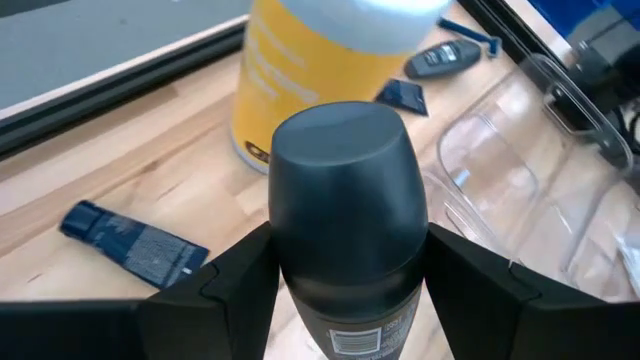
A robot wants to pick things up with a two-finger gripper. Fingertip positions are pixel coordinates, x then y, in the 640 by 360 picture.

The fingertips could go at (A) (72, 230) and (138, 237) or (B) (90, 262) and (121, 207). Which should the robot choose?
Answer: B

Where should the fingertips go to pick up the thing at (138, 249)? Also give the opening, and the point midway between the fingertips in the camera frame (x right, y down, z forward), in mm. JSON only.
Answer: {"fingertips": [[114, 284], [152, 213]], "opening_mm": 60, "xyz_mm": [-150, 51, 256]}

